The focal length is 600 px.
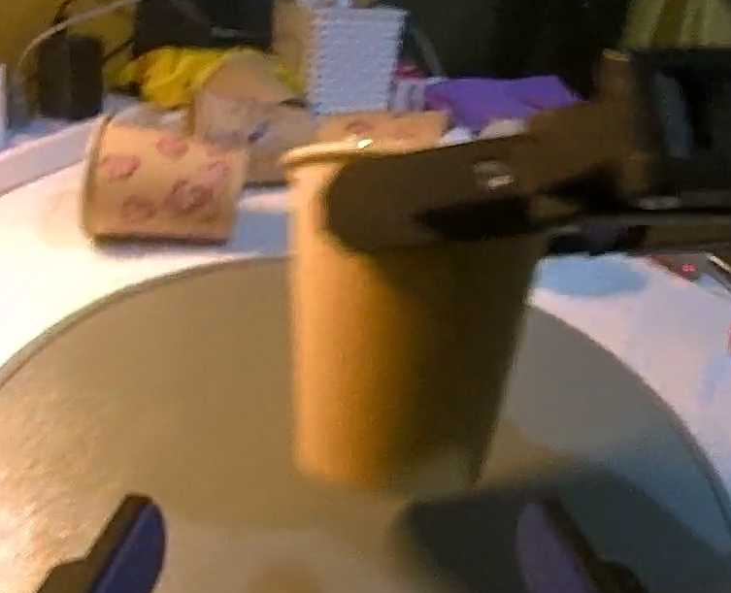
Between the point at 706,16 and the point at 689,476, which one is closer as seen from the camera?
the point at 689,476

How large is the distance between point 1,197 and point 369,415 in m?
0.343

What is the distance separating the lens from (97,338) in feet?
0.780

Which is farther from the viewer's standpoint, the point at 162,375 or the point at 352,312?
the point at 162,375

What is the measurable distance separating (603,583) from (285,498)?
0.401 ft

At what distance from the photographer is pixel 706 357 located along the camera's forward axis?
0.314 meters

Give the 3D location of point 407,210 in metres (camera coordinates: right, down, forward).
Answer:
(0.007, -0.015, 0.104)

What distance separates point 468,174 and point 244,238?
0.258 metres

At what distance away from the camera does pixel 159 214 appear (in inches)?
11.62

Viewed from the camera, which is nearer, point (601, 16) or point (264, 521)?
point (264, 521)

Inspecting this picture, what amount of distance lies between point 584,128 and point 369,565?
14.1 centimetres

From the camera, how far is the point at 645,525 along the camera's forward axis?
7.69 inches

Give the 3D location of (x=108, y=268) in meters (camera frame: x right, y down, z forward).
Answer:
(-0.134, -0.017, 0.293)

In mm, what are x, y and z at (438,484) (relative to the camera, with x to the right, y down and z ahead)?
(19, 48, 146)

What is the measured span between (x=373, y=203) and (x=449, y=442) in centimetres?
6.3

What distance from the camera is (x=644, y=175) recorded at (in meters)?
0.065

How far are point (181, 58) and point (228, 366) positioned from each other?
1.106ft

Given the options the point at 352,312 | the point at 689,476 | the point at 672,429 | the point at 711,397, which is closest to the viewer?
the point at 352,312

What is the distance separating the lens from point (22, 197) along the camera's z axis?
1.158 ft

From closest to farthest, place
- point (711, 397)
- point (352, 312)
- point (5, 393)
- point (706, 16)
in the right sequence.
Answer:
point (352, 312) → point (5, 393) → point (711, 397) → point (706, 16)

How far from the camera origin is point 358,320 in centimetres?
12.3

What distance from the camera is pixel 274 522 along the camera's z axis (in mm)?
175

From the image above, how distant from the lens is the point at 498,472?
208 mm
